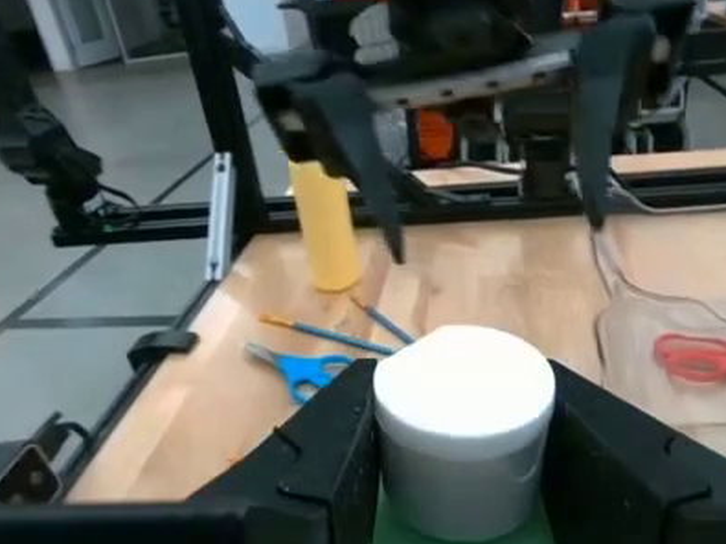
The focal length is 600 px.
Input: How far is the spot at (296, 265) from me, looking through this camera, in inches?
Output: Approximately 26.0 in.
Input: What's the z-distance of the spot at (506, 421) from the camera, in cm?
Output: Approximately 7.7 cm.
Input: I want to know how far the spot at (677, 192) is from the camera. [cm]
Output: Approximately 64.3 cm.
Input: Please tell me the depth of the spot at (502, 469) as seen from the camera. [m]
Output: Approximately 0.079 m.
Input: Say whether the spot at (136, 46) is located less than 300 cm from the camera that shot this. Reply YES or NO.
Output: NO.
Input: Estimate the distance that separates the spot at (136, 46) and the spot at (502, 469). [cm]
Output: Approximately 662.3 cm.
